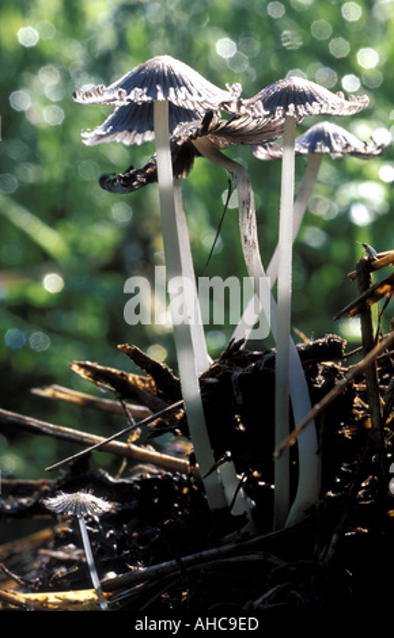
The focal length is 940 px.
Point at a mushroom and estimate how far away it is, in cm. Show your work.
Location: (175, 239)
Edges: (151, 60), (216, 508)
Span in pixels = √((216 - 151)² + (508 - 60)²) = 453 px
Real span ≈ 10.0 cm
Depth = focal length · real span / span in pixels = 940 · 10.0 / 453 = 20.8 cm
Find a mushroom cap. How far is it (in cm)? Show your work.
Location: (190, 152)
Edges: (101, 186), (283, 121)
Span in pixels = √((283 - 101)² + (186 - 121)²) = 193 px
Real span ≈ 4.7 cm
Depth = focal length · real span / span in pixels = 940 · 4.7 / 193 = 22.9 cm
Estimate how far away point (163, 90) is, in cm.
20.2
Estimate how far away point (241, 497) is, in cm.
21.5
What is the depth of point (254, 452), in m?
0.219
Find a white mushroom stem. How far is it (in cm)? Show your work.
Location: (184, 329)
Edges: (155, 105), (216, 508)
Span in pixels = √((216 - 155)² + (508 - 105)²) = 408 px
Real span ≈ 9.1 cm
Depth = focal length · real span / span in pixels = 940 · 9.1 / 408 = 21.0 cm
